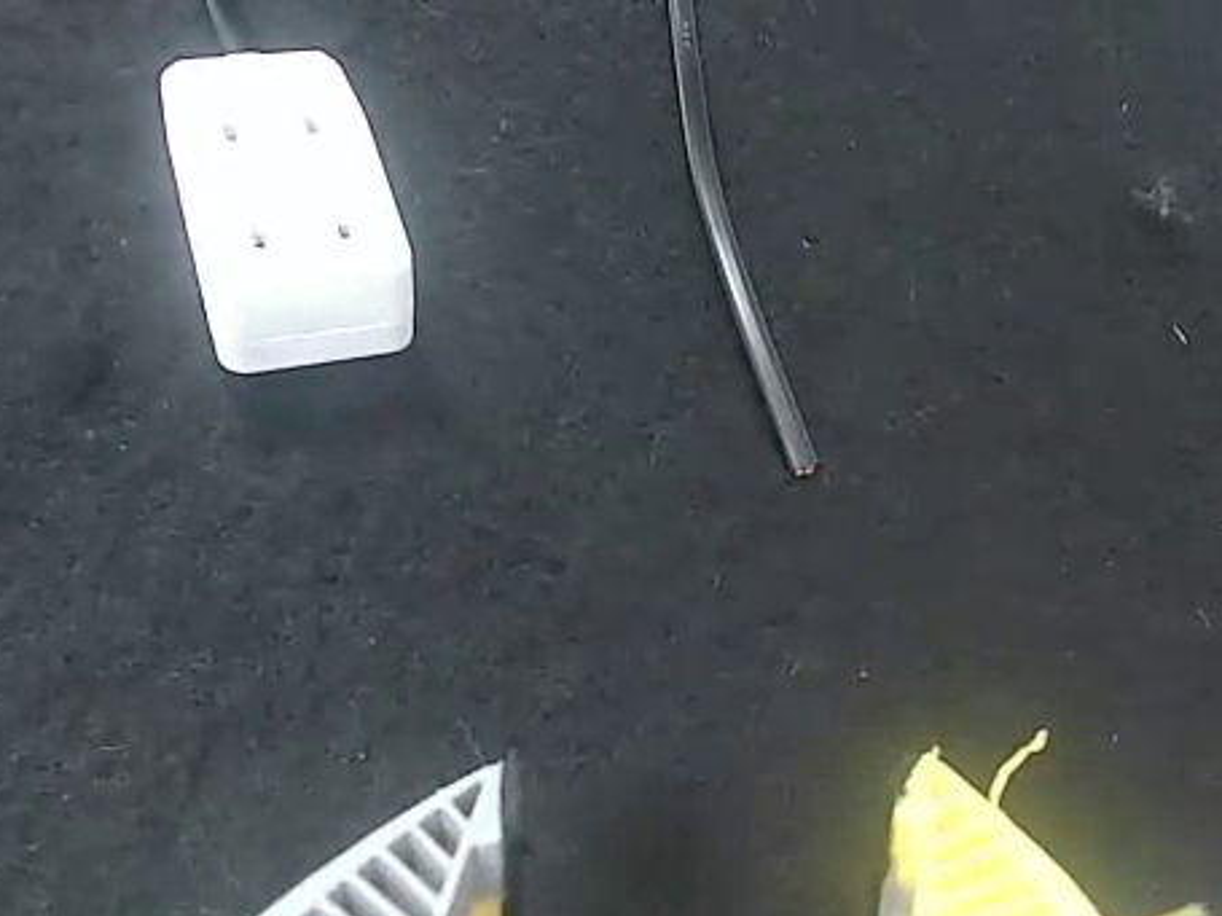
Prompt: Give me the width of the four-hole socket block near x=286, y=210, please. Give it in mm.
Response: about 30 millimeters

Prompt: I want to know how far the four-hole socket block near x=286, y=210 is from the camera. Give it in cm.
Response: about 17.7 centimeters

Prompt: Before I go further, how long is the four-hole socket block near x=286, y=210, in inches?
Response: about 1.9 inches

